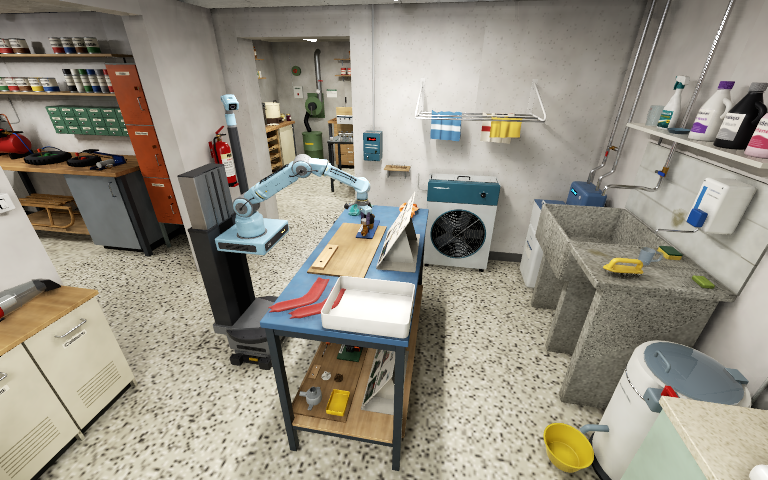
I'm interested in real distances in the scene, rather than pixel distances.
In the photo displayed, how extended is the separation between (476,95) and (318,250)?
75.15 inches

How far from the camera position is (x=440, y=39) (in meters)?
2.581

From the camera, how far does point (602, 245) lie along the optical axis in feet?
5.935

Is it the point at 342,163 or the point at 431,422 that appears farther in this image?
the point at 342,163

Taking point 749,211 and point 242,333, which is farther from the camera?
point 242,333

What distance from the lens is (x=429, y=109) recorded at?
2824 mm

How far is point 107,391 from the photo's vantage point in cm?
179.6

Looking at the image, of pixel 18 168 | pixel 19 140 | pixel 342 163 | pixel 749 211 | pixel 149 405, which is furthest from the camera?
pixel 342 163

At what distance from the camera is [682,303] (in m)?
1.512

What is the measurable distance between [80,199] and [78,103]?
1044mm

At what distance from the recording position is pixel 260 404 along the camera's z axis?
189.5cm

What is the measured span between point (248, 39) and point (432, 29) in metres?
1.675

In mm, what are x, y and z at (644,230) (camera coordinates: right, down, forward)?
(1599, -58, 2030)

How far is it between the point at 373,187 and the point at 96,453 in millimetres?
2601

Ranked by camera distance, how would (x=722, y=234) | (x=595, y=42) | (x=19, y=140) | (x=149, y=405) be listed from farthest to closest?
(x=19, y=140), (x=595, y=42), (x=149, y=405), (x=722, y=234)

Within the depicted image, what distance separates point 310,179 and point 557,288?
4383 mm

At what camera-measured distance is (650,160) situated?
2070mm

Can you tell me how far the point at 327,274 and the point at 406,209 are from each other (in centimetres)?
54.4

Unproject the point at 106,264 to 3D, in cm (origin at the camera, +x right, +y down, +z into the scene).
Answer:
(-271.7, 24.0, 323.7)

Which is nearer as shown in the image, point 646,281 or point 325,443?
point 646,281

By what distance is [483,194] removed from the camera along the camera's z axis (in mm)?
2772

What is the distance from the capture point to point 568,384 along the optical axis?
1.845m

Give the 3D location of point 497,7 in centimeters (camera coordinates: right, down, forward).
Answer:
(83.4, -170.8, 242.9)
